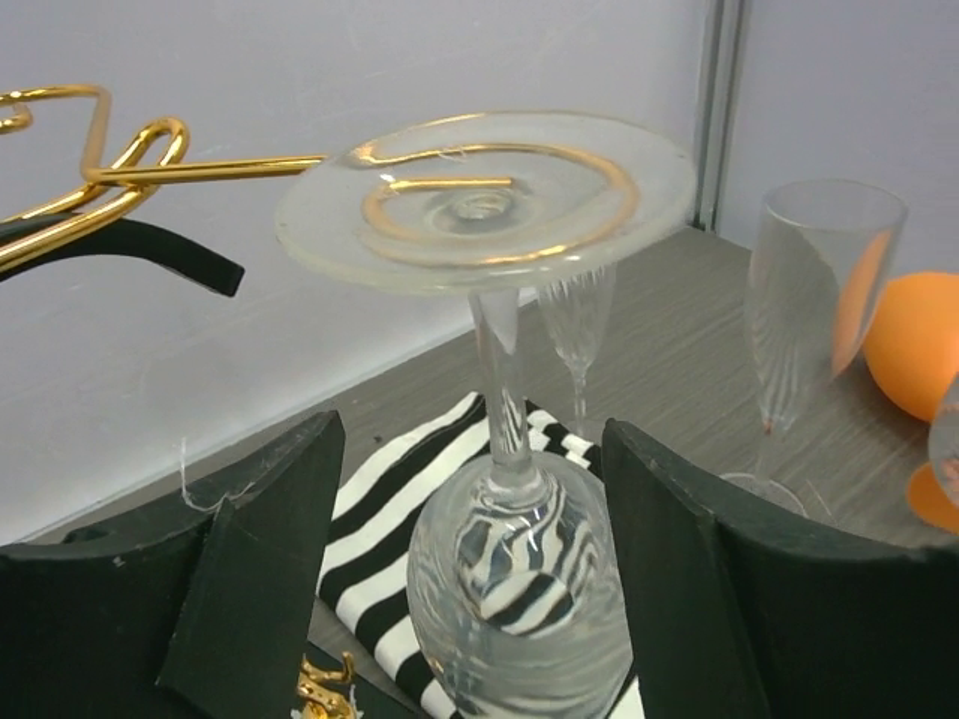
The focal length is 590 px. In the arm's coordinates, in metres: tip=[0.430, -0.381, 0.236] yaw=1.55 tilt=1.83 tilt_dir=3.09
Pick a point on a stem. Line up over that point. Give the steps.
Stem: pixel (495, 355)
Spot straight below the gripper: (471, 428)
Error right in the picture ≈ 0.009 m
Error up in the picture ≈ -0.011 m (measured in the arm's xy plane; from this camera angle, the point appears above the landing spot)
Picture right, in the arm's axes = (cos(yaw), sin(yaw)) = (cos(1.55), sin(1.55)) = (0.021, 1.000)
Picture up, in the arm's axes = (-sin(yaw), cos(yaw)) = (-1.000, 0.021)
Move = error right * picture right + error up * picture up = 0.009 * (0.021, 1.000) + (-0.011) * (-1.000, 0.021) = (0.011, 0.009) m
New position = tip + move = (0.430, -0.381) + (0.011, 0.009) = (0.441, -0.372) m
Distance to move = sqrt(0.011^2 + 0.009^2) = 0.014 m
Lined up to begin with (within 0.02 m)? 0.014 < 0.02, so yes
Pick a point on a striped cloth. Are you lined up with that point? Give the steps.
Striped cloth: pixel (381, 501)
Spot straight below the gripper: (471, 428)
Error right in the picture ≈ -0.088 m
Error up in the picture ≈ 0.162 m (measured in the arm's xy plane; from this camera angle, the point appears below the landing spot)
Picture right, in the arm's axes = (cos(yaw), sin(yaw)) = (cos(1.55), sin(1.55)) = (0.021, 1.000)
Picture up, in the arm's axes = (-sin(yaw), cos(yaw)) = (-1.000, 0.021)
Move = error right * picture right + error up * picture up = -0.088 * (0.021, 1.000) + 0.162 * (-1.000, 0.021) = (-0.164, -0.085) m
New position = tip + move = (0.430, -0.381) + (-0.164, -0.085) = (0.266, -0.466) m
Distance to move = sqrt((-0.164)^2 + (-0.085)^2) = 0.185 m
Lined up (within 0.02 m)? 0.185 >= 0.02, so no
